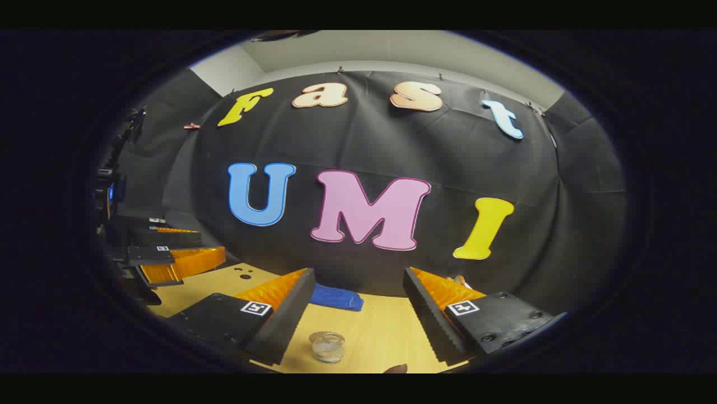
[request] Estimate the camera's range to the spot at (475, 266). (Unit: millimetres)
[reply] 639
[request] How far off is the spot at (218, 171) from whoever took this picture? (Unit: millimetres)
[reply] 685
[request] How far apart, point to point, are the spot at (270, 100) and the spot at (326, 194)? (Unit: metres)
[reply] 0.676
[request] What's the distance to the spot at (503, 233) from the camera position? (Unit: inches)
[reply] 23.5
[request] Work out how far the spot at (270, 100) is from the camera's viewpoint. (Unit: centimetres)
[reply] 68.9
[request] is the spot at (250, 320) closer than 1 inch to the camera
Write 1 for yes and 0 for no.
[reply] 0
